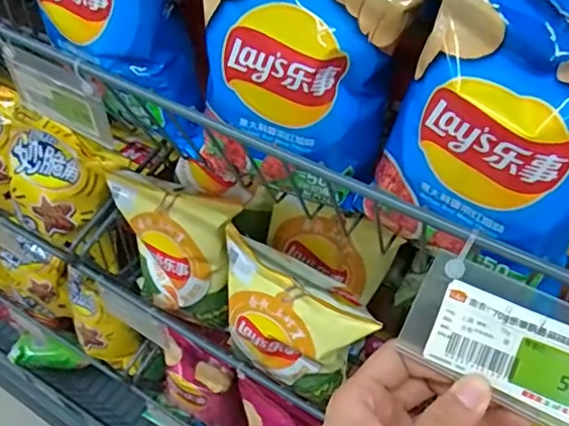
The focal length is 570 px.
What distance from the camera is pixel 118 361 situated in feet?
2.91

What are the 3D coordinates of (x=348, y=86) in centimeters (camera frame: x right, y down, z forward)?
(3.9, -7.7, 34.7)

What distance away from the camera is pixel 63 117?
428mm

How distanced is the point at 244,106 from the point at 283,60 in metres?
0.05

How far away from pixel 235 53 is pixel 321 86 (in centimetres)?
5.7

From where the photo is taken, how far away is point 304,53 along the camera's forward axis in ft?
1.08

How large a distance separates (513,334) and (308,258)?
344mm

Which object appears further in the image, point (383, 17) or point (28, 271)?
point (28, 271)

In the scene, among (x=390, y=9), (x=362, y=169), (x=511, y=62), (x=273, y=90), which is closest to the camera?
(x=511, y=62)

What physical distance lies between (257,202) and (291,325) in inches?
6.26

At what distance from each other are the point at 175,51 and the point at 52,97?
9.6cm

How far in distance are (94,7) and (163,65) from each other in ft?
0.20

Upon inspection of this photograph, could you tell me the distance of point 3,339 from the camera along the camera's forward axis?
1.34 m

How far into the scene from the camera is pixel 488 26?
28.8 centimetres

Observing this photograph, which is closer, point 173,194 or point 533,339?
point 533,339

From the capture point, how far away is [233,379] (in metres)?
0.78

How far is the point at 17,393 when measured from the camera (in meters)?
1.30

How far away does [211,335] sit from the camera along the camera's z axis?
0.68 m

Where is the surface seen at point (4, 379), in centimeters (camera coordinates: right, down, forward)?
(-65.3, 38.8, 131.8)

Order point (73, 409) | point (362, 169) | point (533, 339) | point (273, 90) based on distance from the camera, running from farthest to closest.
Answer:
point (73, 409) → point (362, 169) → point (273, 90) → point (533, 339)

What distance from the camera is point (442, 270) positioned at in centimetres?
27.9

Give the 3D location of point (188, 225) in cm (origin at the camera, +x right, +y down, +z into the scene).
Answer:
(-9.8, 1.2, 57.7)

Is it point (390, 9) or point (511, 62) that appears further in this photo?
point (390, 9)
